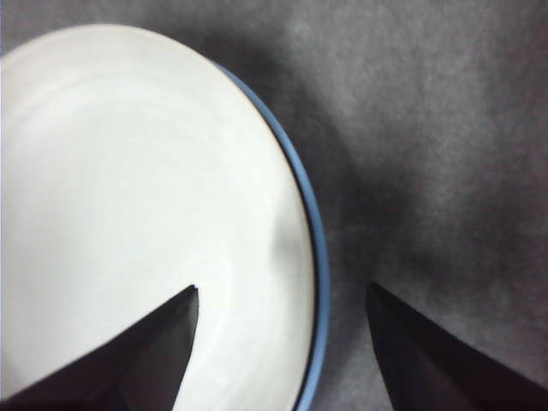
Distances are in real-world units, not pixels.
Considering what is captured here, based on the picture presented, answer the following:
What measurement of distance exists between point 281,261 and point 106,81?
0.115m

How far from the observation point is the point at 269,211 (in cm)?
14.8

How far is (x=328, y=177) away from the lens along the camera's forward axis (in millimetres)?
152

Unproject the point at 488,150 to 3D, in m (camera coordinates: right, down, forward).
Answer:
(0.070, -0.018, 0.131)

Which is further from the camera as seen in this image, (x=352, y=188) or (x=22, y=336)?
(x=22, y=336)

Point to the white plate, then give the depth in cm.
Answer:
(137, 197), 17.8 cm

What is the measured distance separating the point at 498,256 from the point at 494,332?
25mm

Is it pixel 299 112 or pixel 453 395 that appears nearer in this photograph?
pixel 453 395

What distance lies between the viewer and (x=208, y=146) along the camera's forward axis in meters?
0.160

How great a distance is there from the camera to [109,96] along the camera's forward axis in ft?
0.590

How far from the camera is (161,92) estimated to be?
0.546 feet

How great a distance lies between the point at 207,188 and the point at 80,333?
97 mm

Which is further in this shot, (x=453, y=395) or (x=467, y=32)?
(x=467, y=32)

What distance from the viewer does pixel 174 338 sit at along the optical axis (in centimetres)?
10.0

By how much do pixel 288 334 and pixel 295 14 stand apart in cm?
13.0

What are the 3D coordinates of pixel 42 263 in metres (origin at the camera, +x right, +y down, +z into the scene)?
(-0.123, 0.031, 0.201)

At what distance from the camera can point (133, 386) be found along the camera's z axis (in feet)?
0.263

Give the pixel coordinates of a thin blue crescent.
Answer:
[317, 257]

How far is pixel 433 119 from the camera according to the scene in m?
0.139
